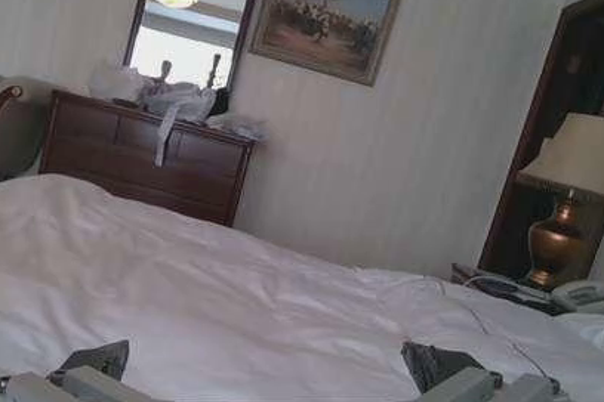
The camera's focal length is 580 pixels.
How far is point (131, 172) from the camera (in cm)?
329.3
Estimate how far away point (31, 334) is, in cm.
71.9
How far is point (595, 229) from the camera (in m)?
2.440
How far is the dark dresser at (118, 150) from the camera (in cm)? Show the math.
True size: about 113.1 cm
Opposite edges: (49, 132), (241, 183)
Apparent size = sqrt((241 - 49)^2 + (183 - 132)^2) = 199 px
Distance = focal length * true size / apparent size = 580 * 113.1 / 199 = 329.6 cm
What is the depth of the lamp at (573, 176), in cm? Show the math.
True size: about 57.4 cm
Opposite edges: (572, 114), (575, 256)
Apparent size = sqrt((575 - 572)^2 + (256 - 114)^2) = 142 px
Distance = focal length * true size / apparent size = 580 * 57.4 / 142 = 234.5 cm
